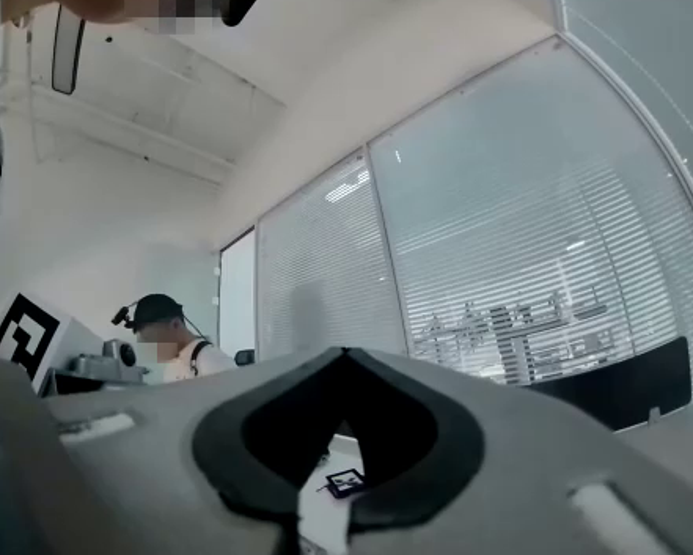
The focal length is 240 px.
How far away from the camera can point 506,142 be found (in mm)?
798

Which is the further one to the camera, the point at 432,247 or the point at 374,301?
the point at 374,301

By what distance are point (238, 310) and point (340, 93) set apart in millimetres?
2193

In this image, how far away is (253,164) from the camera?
95.67 inches

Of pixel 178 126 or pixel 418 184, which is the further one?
pixel 178 126

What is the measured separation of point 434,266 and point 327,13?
257.2 centimetres

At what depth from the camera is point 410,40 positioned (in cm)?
115.2

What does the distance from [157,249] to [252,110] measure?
6.444 ft

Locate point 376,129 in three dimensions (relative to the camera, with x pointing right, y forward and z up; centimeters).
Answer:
(18.9, 127.8, 91.0)

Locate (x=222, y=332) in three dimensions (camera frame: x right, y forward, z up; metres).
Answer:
(-1.301, 2.390, -0.617)

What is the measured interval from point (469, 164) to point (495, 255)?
432 millimetres

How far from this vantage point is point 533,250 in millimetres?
742

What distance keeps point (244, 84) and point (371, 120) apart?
1840 millimetres

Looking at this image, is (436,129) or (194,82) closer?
(436,129)

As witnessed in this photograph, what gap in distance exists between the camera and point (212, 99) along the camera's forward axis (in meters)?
2.03

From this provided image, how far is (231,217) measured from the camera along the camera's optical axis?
257.1 centimetres

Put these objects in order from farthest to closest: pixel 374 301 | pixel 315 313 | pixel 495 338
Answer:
pixel 315 313, pixel 374 301, pixel 495 338

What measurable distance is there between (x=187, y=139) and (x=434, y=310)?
11.131 feet

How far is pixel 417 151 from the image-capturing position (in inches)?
43.22

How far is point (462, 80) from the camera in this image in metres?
0.92

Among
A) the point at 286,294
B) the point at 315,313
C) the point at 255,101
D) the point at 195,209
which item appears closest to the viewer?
the point at 315,313

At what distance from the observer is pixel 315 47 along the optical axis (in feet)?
5.68

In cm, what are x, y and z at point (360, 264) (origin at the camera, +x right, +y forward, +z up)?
(7.6, 127.6, 6.6)
